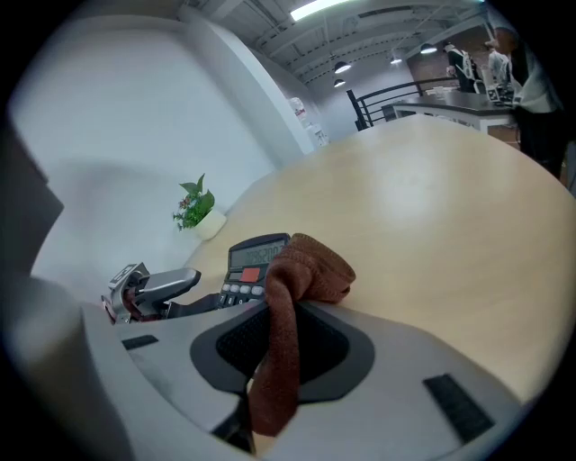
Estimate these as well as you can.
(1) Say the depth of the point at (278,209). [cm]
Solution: 34.1 cm
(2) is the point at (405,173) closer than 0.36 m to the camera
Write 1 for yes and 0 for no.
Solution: 1
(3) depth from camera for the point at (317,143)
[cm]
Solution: 165.5 cm
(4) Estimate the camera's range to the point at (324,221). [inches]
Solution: 8.3 in
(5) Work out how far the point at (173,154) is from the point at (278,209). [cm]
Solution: 64.0 cm
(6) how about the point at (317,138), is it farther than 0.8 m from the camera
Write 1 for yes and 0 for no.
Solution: 1
